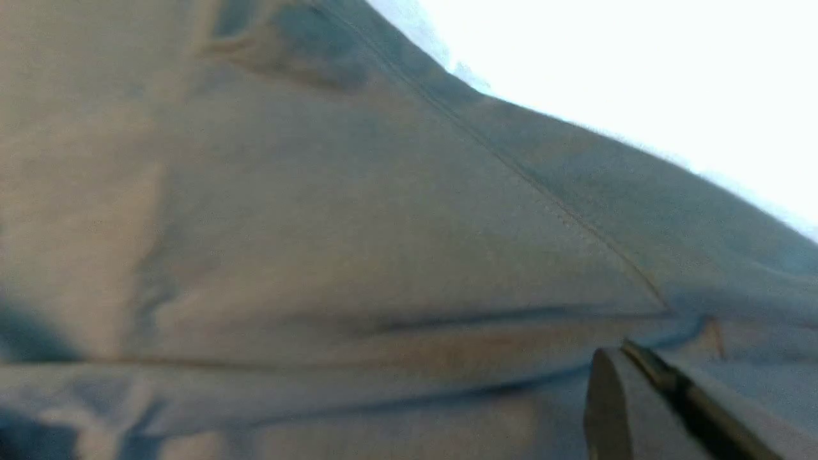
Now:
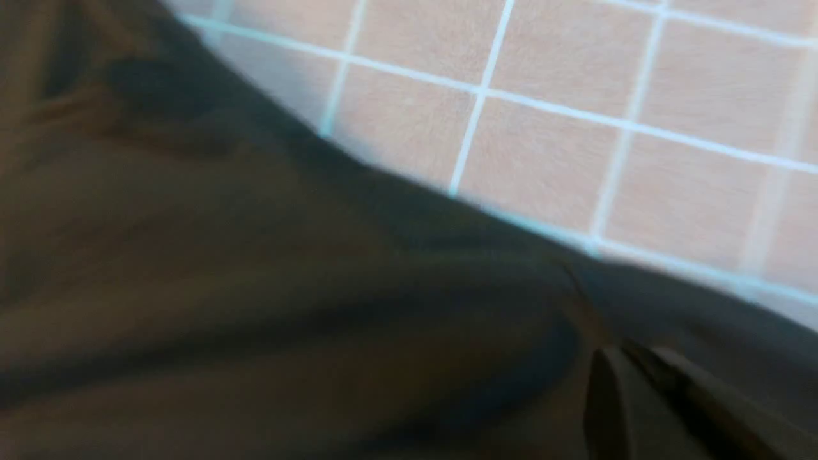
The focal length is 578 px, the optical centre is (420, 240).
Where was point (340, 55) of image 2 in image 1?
out of view
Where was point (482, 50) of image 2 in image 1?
out of view
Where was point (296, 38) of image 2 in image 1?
out of view
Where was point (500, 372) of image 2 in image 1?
[612, 267]
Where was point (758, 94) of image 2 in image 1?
out of view
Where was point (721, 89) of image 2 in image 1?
out of view
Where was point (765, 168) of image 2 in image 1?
out of view
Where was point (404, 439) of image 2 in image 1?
[521, 323]
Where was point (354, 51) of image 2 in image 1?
out of view
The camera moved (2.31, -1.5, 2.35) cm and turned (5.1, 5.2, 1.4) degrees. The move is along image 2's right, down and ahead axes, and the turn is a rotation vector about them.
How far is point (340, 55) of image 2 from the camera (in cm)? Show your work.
In image 1: out of view, so can't triangulate
Estimated depth ~ 19.8 cm
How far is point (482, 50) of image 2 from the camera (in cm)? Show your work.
In image 1: out of view, so can't triangulate
Estimated depth ~ 19.3 cm
